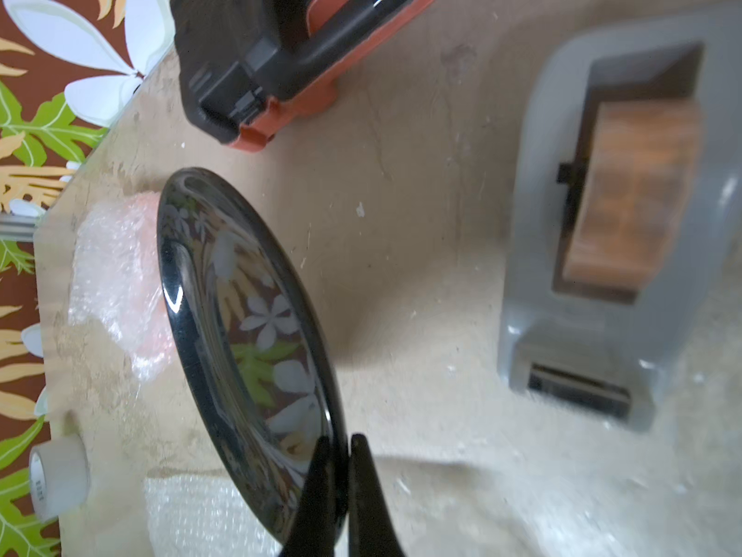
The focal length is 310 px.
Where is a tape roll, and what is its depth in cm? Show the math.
Location: (59, 475)
Edge pixels: (29, 483), (89, 471)
Span in the image = √((89 - 29)² + (483 - 471)²) = 61 px
Real span ≈ 8.3 cm
Distance from the camera = focal length · real span / span in the image = 310 · 8.3 / 61 = 42.2 cm
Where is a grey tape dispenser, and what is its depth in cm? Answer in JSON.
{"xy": [615, 230], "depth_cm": 8.2}
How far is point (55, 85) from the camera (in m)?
0.369
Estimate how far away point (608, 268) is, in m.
0.089
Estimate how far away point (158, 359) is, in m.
0.262
